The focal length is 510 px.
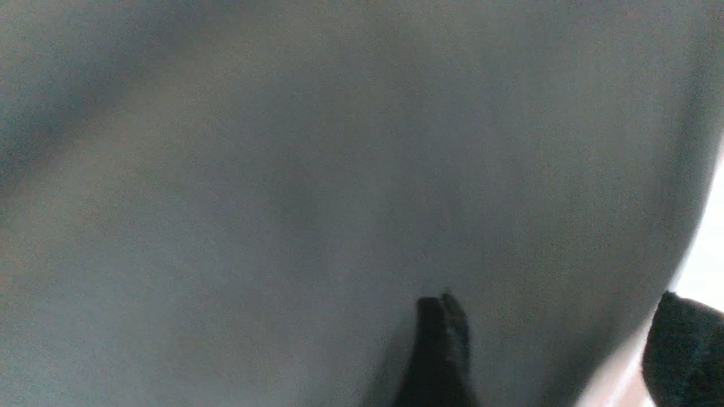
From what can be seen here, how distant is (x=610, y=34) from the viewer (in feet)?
0.450

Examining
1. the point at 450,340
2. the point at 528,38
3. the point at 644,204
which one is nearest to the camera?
the point at 450,340

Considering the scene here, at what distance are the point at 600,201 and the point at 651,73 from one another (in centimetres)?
3.8

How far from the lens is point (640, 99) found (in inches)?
5.69

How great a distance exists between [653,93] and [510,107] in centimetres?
4.2

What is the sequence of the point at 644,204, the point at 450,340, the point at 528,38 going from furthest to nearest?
the point at 644,204 > the point at 528,38 > the point at 450,340

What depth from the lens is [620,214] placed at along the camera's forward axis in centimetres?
15.5

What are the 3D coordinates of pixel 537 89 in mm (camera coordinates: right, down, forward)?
(47, -33, 140)

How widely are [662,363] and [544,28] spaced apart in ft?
0.282

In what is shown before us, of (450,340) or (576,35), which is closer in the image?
(450,340)

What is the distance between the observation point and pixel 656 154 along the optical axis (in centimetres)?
15.0

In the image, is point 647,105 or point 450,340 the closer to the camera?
point 450,340

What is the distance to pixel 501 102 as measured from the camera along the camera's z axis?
0.139m

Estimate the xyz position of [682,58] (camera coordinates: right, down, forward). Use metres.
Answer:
(0.088, -0.042, 0.141)

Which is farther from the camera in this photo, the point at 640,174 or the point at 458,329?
the point at 640,174

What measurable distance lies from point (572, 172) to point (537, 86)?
2.8cm

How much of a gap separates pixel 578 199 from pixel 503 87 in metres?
0.042

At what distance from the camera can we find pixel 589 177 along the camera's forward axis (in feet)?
0.493

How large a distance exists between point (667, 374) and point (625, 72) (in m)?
0.080

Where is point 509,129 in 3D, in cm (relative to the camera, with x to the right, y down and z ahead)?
(4.0, -2.2, 14.2)

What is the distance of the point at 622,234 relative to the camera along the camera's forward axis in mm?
157

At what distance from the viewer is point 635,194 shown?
0.153m

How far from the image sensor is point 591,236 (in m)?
0.156
